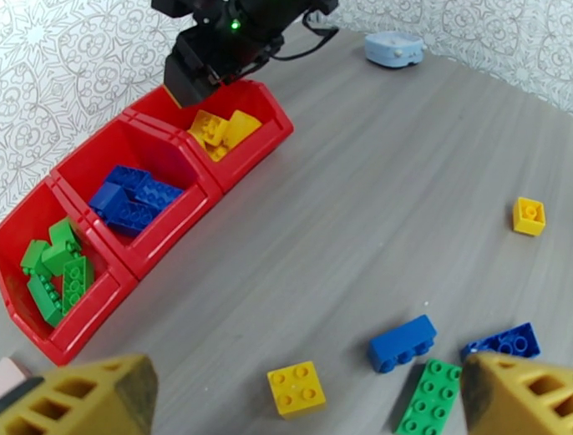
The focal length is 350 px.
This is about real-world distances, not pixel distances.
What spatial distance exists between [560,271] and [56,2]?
73.5 centimetres

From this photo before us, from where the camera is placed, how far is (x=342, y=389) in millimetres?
241

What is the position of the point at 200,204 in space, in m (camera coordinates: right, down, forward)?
(-0.084, -0.012, 0.333)

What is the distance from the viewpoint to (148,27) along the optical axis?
49.5cm

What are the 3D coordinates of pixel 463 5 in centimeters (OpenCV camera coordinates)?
(33.7, -40.8, 50.7)

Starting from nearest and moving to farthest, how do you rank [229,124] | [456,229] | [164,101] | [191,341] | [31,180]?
[191,341], [456,229], [229,124], [164,101], [31,180]

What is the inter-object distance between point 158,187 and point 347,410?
29.5 centimetres

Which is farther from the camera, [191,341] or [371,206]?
[371,206]

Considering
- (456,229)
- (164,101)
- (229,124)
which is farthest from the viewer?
(164,101)

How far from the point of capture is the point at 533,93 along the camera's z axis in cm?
51.4

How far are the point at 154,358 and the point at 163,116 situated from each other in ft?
1.013

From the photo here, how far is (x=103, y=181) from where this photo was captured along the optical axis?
0.392 metres

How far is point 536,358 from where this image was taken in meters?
0.221

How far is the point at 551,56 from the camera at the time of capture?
43.7cm

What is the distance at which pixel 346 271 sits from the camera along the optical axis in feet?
1.004

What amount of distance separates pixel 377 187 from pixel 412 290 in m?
0.124

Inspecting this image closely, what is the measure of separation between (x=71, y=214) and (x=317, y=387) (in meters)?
0.261

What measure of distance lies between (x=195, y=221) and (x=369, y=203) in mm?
175

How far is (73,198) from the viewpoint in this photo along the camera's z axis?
29.3cm

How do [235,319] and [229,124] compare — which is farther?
[229,124]

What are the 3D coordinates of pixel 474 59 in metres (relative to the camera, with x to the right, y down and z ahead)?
(0.376, -0.317, 0.569)

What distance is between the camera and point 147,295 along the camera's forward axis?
312 millimetres

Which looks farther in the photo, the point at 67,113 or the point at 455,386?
the point at 67,113
